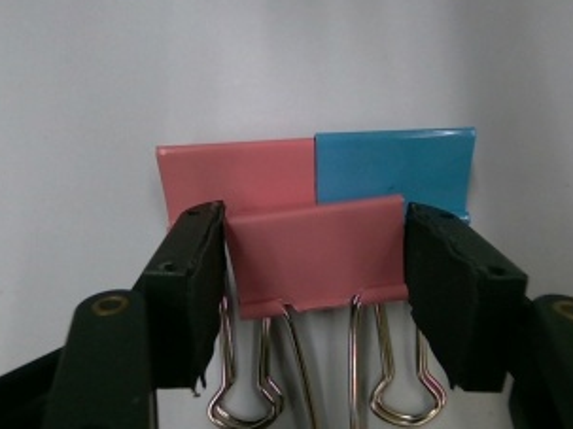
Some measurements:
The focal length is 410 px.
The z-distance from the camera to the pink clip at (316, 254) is 9 centimetres.
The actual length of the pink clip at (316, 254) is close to 4 centimetres.
